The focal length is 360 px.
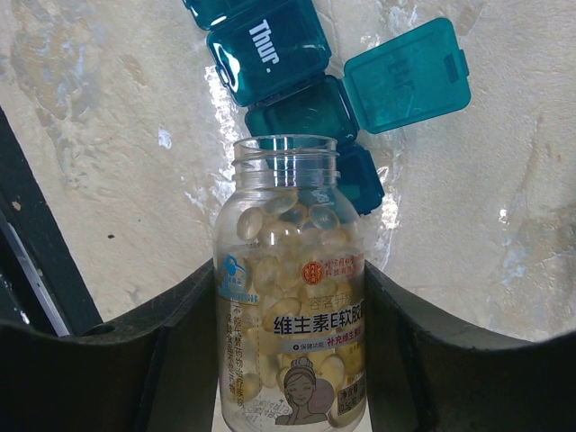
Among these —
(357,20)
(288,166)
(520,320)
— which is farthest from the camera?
(520,320)

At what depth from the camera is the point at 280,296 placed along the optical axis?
0.322 feet

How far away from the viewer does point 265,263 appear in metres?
0.10

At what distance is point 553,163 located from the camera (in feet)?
0.52

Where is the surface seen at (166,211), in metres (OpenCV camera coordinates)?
(-0.064, -0.005, 0.177)

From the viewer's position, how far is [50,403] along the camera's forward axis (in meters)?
0.04

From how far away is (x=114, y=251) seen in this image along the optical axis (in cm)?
18.6

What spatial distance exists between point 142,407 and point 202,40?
138mm

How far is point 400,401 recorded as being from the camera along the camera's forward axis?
8.2cm

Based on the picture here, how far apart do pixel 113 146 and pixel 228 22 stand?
0.272ft

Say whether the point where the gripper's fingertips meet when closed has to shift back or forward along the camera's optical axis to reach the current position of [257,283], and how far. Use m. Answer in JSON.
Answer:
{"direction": "back", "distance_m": 0.050}

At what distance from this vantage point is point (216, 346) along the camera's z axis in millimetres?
117

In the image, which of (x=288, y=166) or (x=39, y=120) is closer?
(x=288, y=166)

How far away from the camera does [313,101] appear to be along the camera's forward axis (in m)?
0.13

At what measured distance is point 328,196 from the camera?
0.361 ft

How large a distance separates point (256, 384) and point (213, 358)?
2.1 cm

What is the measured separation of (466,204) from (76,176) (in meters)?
0.19

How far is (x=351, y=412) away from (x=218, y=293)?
0.179 ft

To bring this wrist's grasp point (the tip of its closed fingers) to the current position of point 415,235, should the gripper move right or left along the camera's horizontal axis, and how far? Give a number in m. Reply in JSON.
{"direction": "right", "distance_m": 0.060}

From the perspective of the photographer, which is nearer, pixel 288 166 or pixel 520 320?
pixel 288 166

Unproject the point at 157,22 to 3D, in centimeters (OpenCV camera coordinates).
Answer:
(-5.7, -8.3, 14.5)

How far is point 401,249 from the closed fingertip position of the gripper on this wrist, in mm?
61

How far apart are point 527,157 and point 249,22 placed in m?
0.13

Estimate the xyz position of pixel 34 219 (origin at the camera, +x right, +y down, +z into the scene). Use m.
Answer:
(-0.137, -0.001, 0.184)

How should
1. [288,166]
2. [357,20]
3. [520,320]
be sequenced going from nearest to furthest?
[288,166] < [357,20] < [520,320]

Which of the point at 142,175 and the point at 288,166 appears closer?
the point at 288,166

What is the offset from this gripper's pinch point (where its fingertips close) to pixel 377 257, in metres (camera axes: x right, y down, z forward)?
(0.043, 0.001, 0.030)
